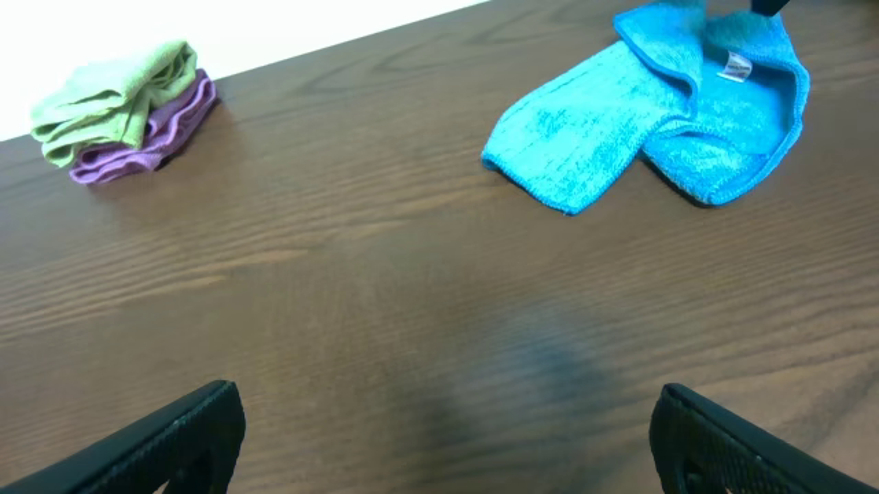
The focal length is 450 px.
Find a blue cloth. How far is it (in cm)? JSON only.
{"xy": [646, 98], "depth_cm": 32.5}
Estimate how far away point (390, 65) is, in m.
0.49
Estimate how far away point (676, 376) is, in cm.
21.4
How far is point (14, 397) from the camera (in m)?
0.28
